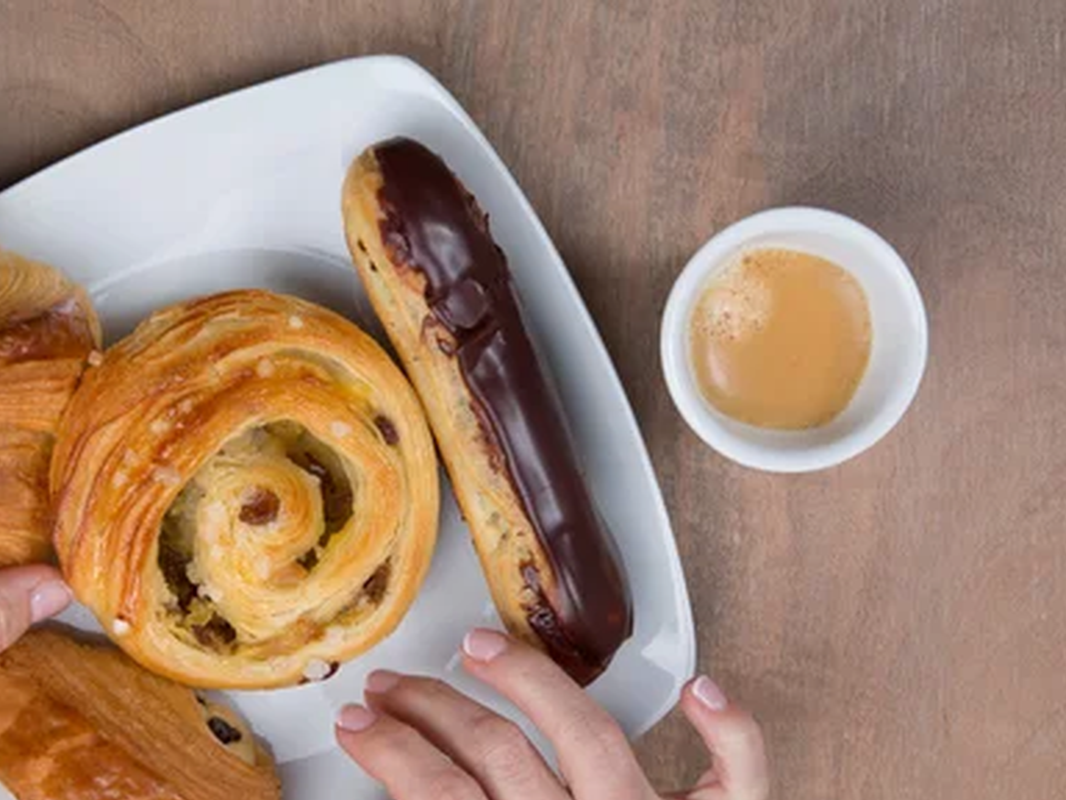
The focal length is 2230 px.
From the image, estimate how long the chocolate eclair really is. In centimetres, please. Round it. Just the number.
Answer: 14
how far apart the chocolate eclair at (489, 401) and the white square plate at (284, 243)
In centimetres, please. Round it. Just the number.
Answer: 8
